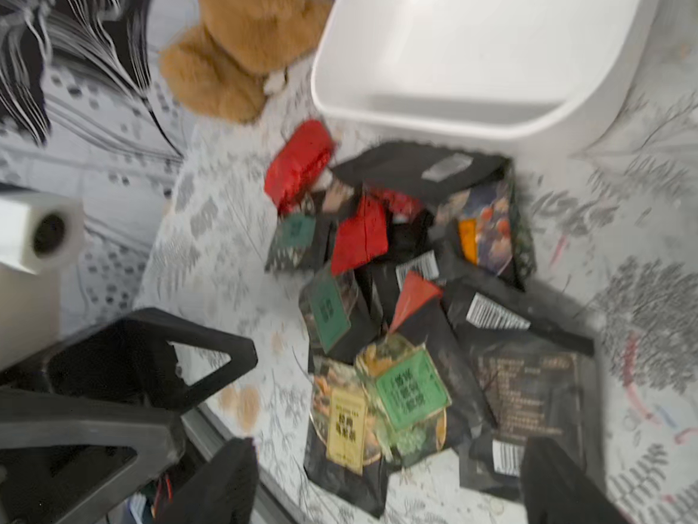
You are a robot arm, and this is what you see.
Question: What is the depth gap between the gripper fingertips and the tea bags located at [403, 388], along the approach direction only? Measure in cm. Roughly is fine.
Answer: 14

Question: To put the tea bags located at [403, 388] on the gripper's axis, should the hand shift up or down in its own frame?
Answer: down

